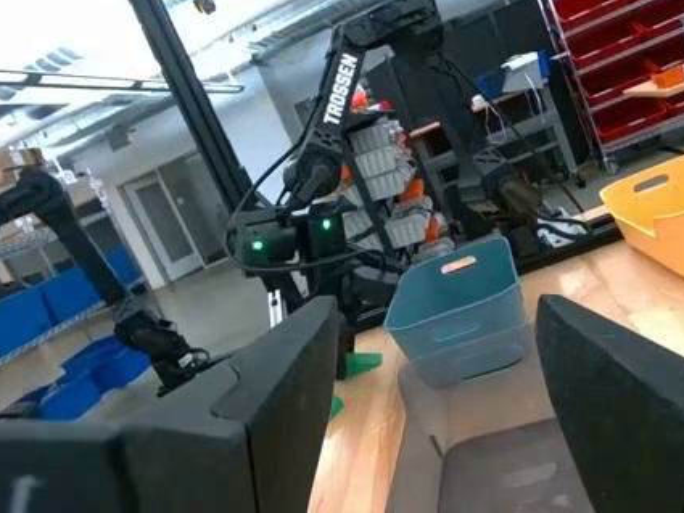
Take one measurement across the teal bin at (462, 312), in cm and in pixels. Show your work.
Real span ≈ 12.8 cm
Opposite edges: (391, 334), (520, 294)
Span in the image = √((520 − 391)² + (334 − 294)²) = 135 px
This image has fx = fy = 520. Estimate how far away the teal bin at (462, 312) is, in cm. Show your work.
Depth = focal length × real span ÷ span in the image = 520 × 12.8 ÷ 135 = 49.3 cm
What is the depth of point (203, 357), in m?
0.837
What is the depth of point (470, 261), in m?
0.653
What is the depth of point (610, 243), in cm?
68.9
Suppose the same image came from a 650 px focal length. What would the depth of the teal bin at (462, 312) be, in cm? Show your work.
Depth = focal length × real span ÷ span in the image = 650 × 12.8 ÷ 135 = 61.6 cm
